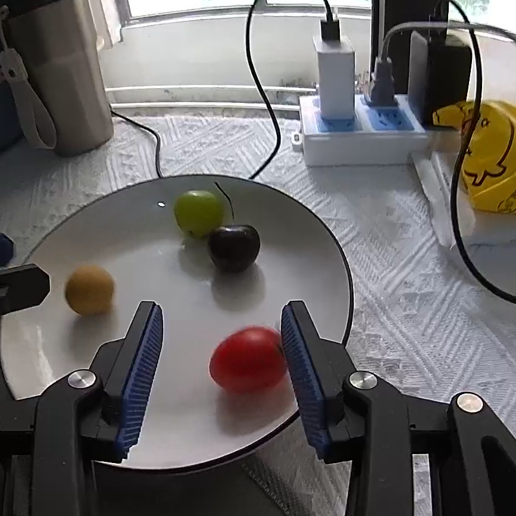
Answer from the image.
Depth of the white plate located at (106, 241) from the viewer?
The camera is separated from the white plate located at (106, 241) by 22.1 cm.
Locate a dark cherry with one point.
(234, 246)
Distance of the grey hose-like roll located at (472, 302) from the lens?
I can't tell, because I don't see any grey hose-like roll.
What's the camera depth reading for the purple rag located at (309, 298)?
I don't see the purple rag anywhere in the frame.
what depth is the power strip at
Seen from the camera, the power strip lies at a depth of 25.4 cm.
